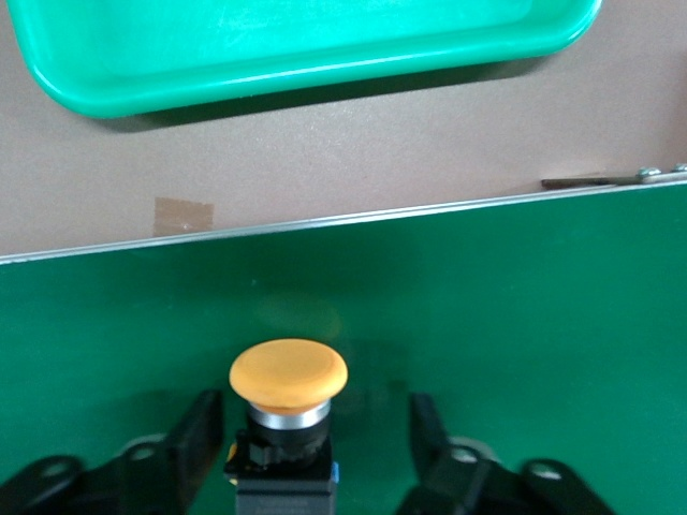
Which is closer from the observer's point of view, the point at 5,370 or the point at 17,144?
the point at 5,370

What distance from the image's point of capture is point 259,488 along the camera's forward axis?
0.395 feet

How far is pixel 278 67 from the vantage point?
18.4cm

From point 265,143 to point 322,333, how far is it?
10.7 centimetres

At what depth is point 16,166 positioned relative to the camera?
0.20m

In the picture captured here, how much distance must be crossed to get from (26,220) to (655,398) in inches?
11.93

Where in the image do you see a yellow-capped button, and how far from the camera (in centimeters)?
[287, 377], 12.8 centimeters

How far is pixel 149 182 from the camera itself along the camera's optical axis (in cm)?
20.9

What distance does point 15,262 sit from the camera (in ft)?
0.47

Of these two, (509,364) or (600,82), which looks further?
(600,82)

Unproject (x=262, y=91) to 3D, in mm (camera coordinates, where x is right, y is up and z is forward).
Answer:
(-37, 75, 184)

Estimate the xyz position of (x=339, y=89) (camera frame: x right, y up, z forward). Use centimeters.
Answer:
(-0.3, 8.5, 20.6)

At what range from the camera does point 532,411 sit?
0.17 meters

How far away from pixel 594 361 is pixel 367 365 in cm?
9.1

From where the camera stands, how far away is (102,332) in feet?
0.49

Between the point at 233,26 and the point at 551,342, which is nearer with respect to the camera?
the point at 551,342

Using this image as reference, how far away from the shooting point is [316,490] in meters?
0.12

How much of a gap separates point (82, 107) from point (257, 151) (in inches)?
3.03
